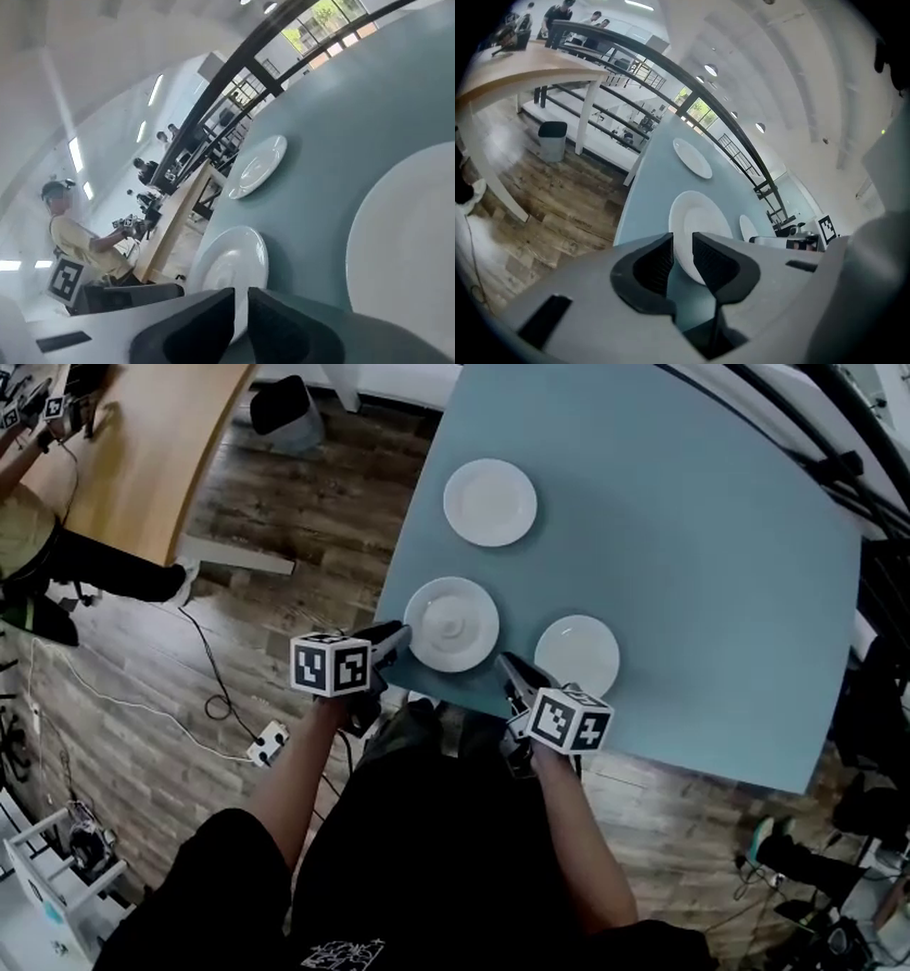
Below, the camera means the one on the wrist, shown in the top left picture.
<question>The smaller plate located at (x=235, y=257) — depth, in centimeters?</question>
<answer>20.1</answer>
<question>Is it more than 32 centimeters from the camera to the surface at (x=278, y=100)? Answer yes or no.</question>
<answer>Yes</answer>
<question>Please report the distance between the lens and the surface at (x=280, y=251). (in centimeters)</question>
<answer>15.1</answer>
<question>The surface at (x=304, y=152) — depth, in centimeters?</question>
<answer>22.7</answer>
